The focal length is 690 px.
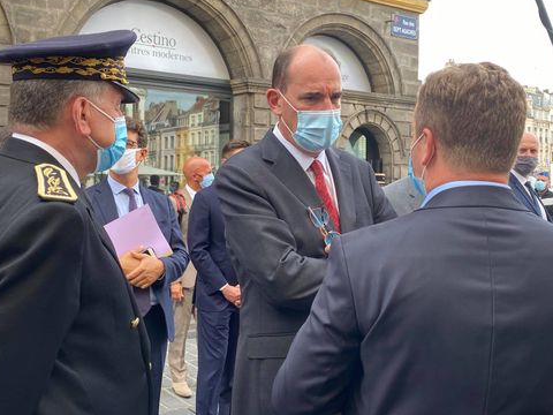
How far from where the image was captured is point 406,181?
5161 mm

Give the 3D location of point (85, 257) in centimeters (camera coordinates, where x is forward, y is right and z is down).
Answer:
(189, -52, 14)

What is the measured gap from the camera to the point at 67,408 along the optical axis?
6.04ft

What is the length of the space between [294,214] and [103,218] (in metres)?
2.10

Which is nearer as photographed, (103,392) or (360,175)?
(103,392)

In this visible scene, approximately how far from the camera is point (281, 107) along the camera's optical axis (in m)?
2.84

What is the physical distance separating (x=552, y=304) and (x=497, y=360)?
0.18 metres

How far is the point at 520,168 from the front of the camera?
5568 millimetres

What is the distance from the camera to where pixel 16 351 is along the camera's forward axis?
1698 mm

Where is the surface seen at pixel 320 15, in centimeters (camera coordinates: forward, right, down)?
(1304, 84, -363)

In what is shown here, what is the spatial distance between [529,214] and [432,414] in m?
0.53

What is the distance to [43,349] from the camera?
173 cm

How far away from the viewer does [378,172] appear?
14472 mm

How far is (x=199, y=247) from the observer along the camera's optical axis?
16.9ft

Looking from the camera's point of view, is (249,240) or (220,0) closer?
(249,240)

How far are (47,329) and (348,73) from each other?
12846 mm

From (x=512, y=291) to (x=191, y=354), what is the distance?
22.2 ft

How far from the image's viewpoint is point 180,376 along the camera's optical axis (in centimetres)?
640

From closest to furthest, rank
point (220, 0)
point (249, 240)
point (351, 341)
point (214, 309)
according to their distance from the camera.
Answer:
1. point (351, 341)
2. point (249, 240)
3. point (214, 309)
4. point (220, 0)

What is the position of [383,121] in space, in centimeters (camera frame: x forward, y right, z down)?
(1417, 219, -177)

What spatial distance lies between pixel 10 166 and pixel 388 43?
42.4 feet

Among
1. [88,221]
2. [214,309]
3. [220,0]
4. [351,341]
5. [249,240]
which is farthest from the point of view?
[220,0]
